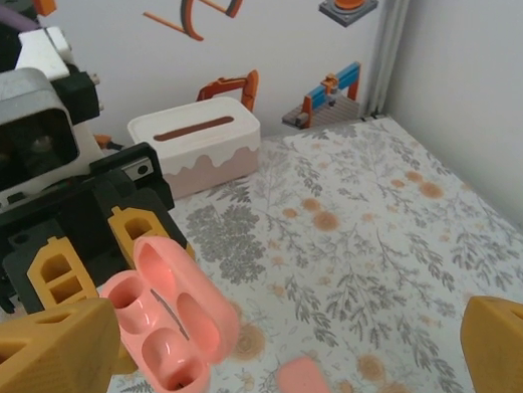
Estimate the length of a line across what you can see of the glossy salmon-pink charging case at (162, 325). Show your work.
Physical size ~ 4.1 cm
Edges: (130, 354), (212, 283)
Apparent size = sqrt((212 - 130)**2 + (354 - 283)**2) = 108 px
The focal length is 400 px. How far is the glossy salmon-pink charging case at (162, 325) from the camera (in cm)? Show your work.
Distance from the camera = focal length * physical size / apparent size = 400 * 4.1 / 108 = 15.2 cm
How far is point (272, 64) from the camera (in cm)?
75.9
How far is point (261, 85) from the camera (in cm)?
77.8
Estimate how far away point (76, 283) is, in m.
0.169
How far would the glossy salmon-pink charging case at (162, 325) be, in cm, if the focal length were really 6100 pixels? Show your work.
Distance from the camera = focal length * physical size / apparent size = 6100 * 4.1 / 108 = 231.6 cm
